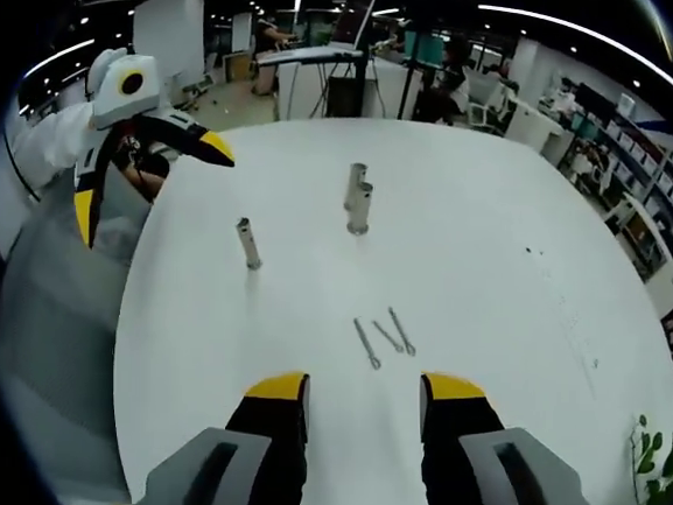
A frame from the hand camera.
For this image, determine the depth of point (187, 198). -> approximately 340 mm
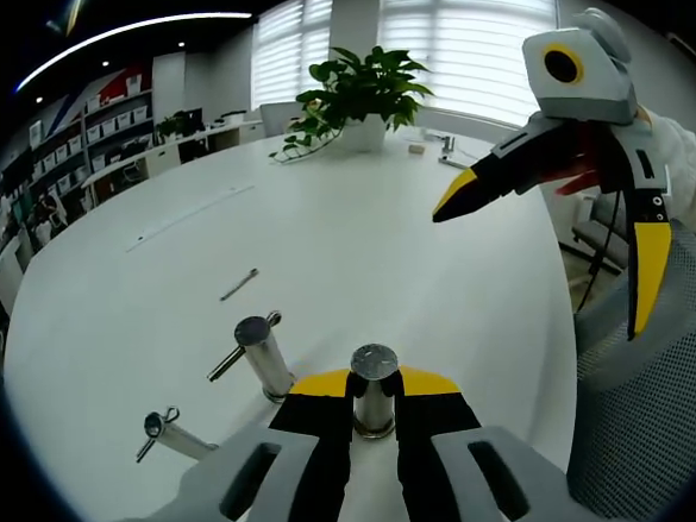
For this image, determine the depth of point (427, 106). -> approximately 1982 mm
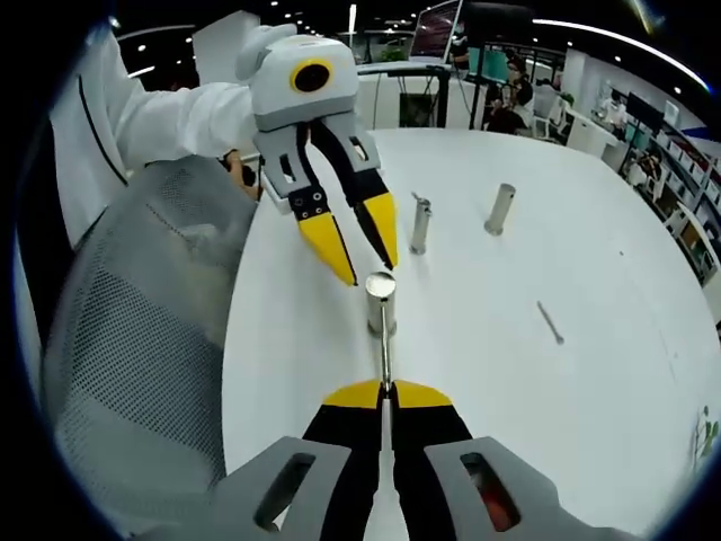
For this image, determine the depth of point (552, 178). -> approximately 383 mm
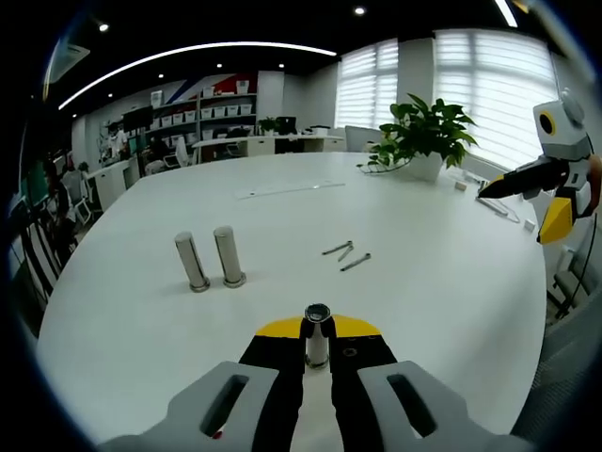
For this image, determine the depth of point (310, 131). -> approximately 3457 mm
